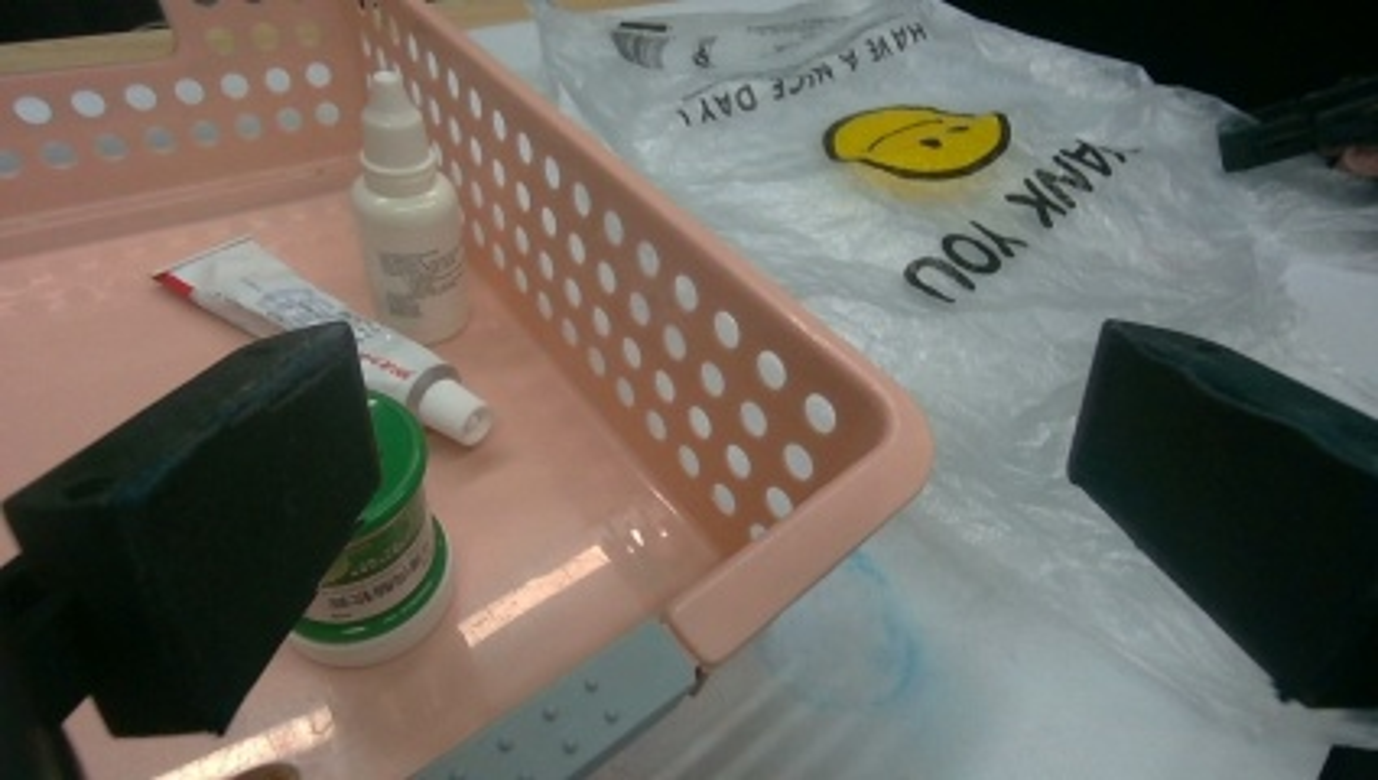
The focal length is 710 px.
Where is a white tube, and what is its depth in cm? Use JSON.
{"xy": [235, 281], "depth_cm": 22.7}
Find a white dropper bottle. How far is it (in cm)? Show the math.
Location: (404, 193)
Edges: (377, 73), (434, 343)
Size in the image = √((434 − 377)² + (343 − 73)²) = 276 px
True size ≈ 8.4 cm
Depth = focal length × true size ÷ size in the image = 710 × 8.4 ÷ 276 = 21.6 cm
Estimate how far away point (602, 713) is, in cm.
8.7
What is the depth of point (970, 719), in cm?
17.9
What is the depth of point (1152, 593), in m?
0.212
